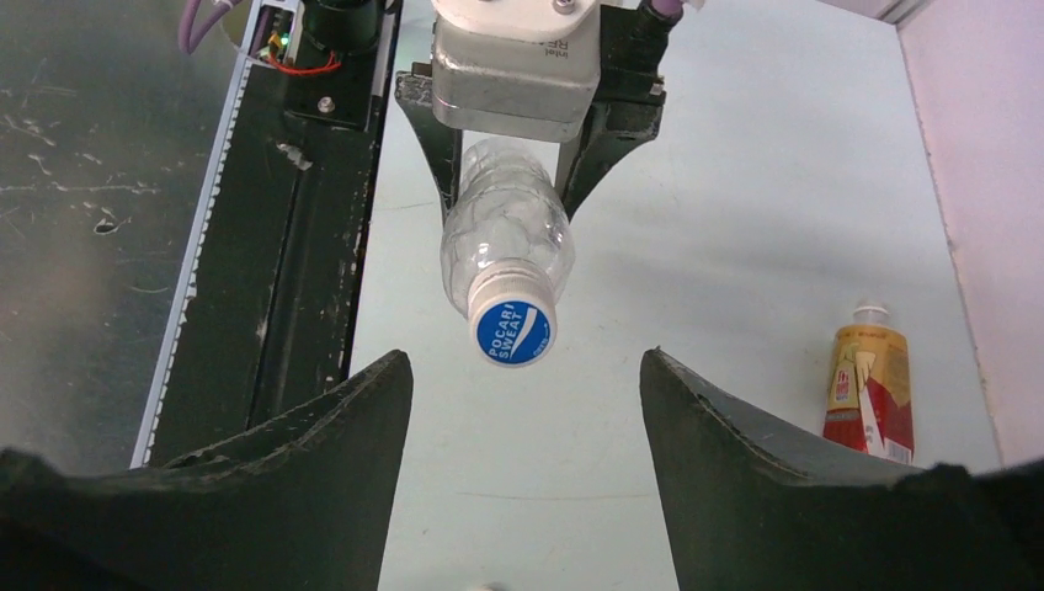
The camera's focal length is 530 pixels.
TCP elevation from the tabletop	30.1 centimeters
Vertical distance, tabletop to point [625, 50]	34.5 centimeters
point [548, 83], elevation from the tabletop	34.2 centimeters
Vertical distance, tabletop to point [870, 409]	6.2 centimeters
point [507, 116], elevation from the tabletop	32.7 centimeters
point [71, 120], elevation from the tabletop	0.0 centimeters
